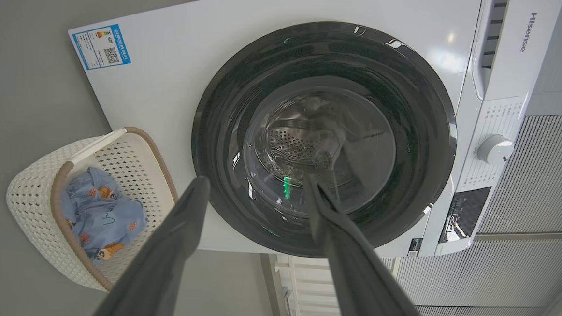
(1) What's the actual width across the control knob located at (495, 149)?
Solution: about 5.1cm
